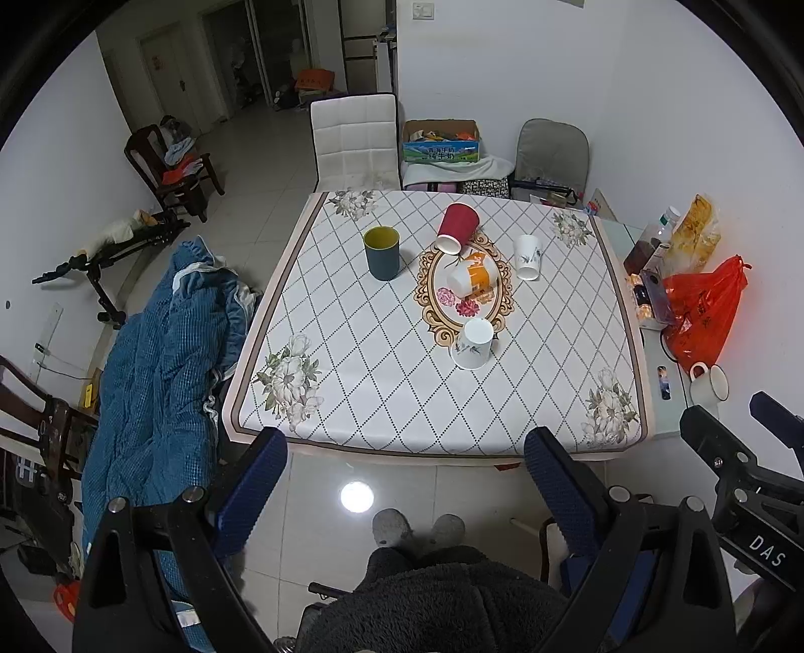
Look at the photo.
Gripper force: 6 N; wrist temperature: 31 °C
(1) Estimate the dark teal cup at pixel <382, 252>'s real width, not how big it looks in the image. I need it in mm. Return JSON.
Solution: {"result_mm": 69}
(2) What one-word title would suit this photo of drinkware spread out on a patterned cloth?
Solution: Cups
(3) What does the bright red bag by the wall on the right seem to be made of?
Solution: Thin plastic
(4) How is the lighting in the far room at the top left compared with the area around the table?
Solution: The far room is much dimmer than the brightly lit table area.
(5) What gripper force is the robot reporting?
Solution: 6 N
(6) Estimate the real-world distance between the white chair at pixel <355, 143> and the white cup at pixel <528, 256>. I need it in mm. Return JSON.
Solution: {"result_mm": 1080}
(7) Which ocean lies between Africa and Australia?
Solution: The Indian Ocean lies between Africa and Australia.
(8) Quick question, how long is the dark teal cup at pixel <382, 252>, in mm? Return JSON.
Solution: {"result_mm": 121}
